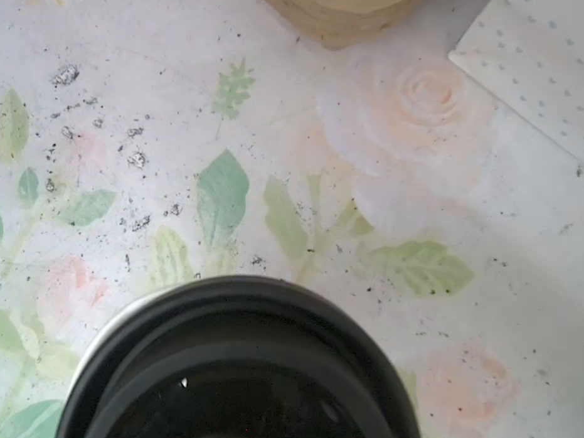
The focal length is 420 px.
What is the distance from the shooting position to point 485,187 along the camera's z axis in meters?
0.25

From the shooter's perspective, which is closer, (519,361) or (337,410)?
(337,410)

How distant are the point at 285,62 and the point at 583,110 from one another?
149 millimetres

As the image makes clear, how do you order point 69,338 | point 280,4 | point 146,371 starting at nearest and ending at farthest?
point 146,371 → point 280,4 → point 69,338

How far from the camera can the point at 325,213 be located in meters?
0.24

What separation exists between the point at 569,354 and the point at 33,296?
11.61 inches

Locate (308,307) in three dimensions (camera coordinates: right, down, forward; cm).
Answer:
(0.3, 1.9, 9.7)

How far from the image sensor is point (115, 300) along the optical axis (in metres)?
0.23

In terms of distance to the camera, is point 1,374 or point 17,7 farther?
point 17,7

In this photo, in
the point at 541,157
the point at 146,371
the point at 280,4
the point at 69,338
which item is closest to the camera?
the point at 146,371

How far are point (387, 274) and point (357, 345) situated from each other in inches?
5.76

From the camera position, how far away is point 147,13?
25.9 cm

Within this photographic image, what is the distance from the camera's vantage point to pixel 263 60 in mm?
256

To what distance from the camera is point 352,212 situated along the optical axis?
24.3cm

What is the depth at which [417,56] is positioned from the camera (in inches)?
10.18

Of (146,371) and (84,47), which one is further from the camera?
(84,47)

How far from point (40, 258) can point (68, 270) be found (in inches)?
0.75

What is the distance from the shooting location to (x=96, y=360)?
3.55 inches

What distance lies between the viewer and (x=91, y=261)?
0.766 ft

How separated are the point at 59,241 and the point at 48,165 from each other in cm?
4.5

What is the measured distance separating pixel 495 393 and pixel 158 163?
0.22 meters

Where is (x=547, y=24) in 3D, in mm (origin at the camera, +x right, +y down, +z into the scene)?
(104, -75, 197)

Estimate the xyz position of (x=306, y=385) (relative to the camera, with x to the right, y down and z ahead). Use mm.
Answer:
(2, 32, 85)
